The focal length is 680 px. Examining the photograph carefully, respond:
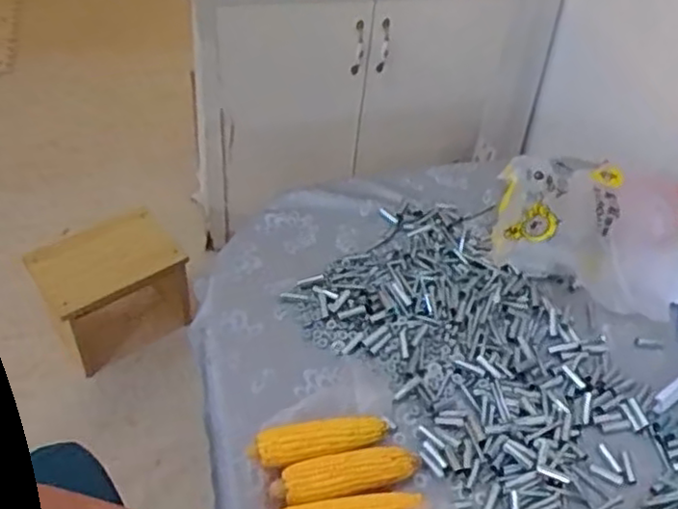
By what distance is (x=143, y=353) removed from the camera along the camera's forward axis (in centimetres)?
172.9

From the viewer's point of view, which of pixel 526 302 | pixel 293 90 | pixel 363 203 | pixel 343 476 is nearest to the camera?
pixel 343 476

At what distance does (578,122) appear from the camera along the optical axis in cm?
164.3

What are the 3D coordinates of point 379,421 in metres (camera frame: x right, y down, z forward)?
(0.048, 0.198, 0.809)

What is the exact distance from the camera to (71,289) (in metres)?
1.524

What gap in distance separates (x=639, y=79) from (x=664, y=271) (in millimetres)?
636

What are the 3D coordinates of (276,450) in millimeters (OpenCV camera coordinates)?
(-68, 215, 751)

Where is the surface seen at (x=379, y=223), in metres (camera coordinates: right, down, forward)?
(0.064, -0.049, 1.075)

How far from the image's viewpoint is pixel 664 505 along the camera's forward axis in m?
0.786

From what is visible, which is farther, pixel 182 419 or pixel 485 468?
pixel 182 419

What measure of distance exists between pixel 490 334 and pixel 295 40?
91.4 cm

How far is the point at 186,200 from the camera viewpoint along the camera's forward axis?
86.90 inches

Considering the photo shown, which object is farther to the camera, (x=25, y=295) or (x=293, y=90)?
(x=25, y=295)

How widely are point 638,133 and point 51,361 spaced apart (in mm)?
1523

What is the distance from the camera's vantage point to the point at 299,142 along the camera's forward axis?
5.625ft

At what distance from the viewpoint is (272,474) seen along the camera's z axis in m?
0.756

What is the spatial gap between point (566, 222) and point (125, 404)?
1.176 metres

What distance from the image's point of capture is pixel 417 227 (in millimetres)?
1066

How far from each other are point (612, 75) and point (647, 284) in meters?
0.712

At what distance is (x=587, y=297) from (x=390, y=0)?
35.65 inches

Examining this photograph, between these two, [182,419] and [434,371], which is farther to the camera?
[182,419]

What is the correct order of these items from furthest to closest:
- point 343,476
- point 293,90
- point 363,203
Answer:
point 293,90, point 363,203, point 343,476

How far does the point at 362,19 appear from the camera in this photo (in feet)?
5.193
